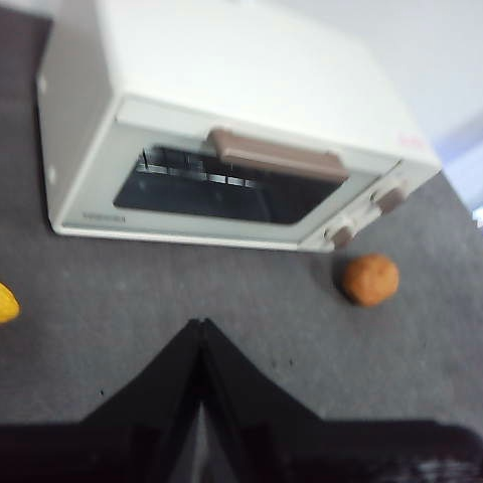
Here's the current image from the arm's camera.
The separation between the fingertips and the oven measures 25 centimeters.
